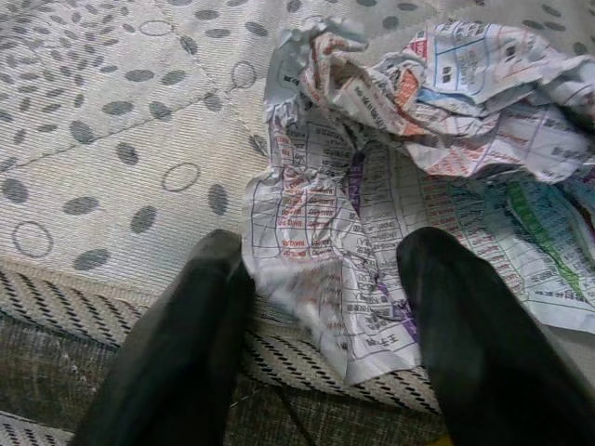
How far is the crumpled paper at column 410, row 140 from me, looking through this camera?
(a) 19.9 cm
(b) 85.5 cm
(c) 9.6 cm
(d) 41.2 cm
(c)
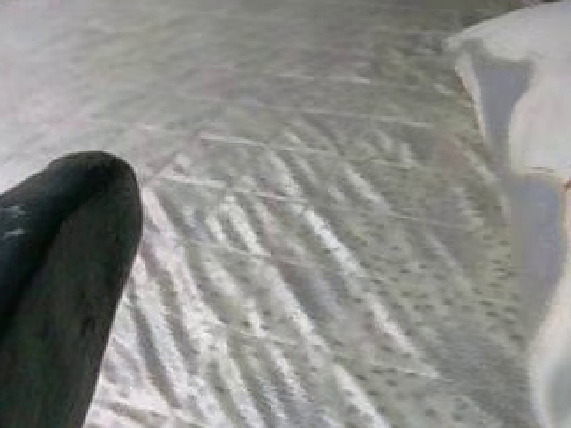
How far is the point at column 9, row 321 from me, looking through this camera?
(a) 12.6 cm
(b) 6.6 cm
(b)
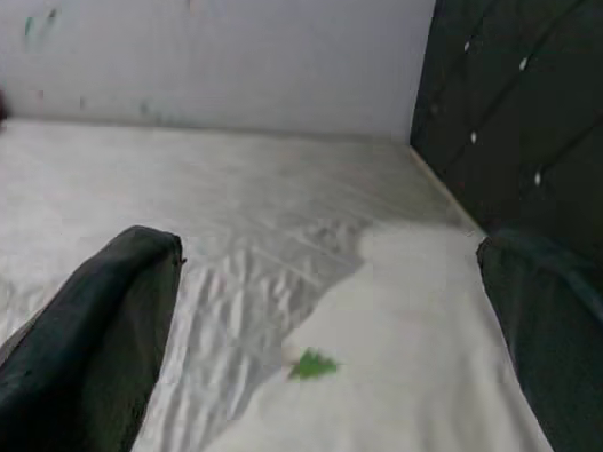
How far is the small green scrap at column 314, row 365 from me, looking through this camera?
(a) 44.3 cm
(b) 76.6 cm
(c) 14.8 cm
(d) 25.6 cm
(a)
